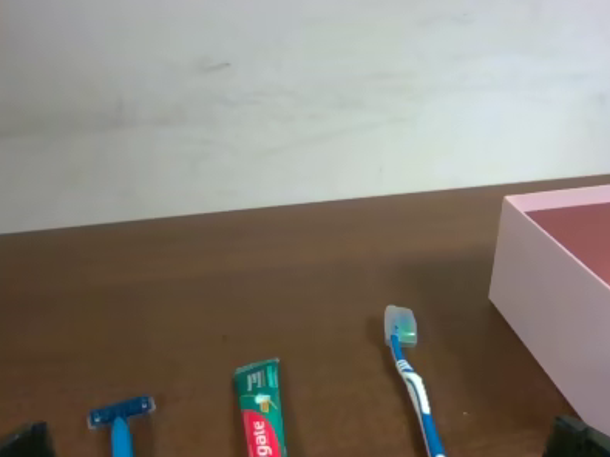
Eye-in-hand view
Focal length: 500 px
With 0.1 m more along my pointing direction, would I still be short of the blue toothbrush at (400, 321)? Yes
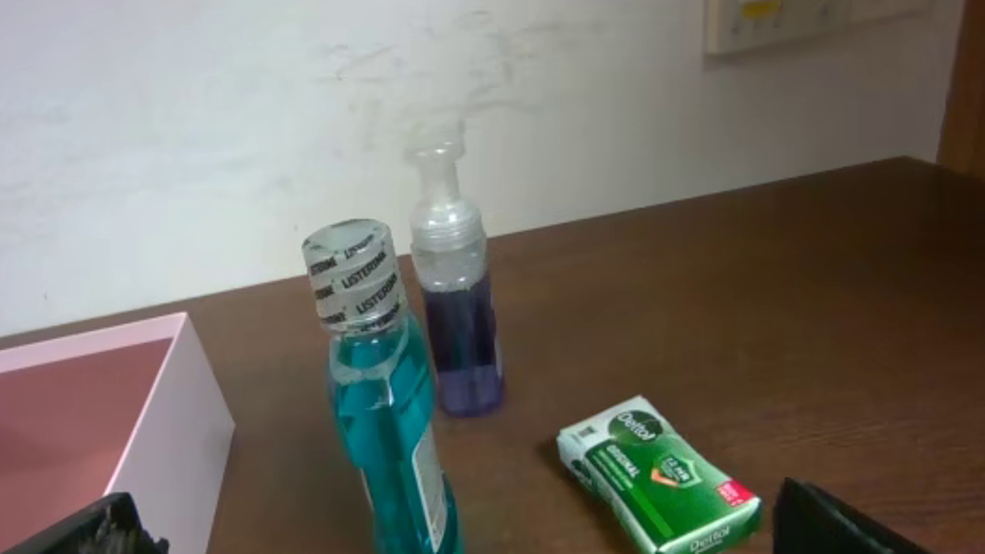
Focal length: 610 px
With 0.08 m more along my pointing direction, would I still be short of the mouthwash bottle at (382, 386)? Yes
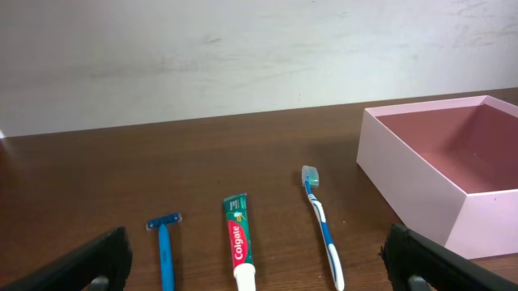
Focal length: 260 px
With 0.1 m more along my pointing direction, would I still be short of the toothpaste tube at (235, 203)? Yes
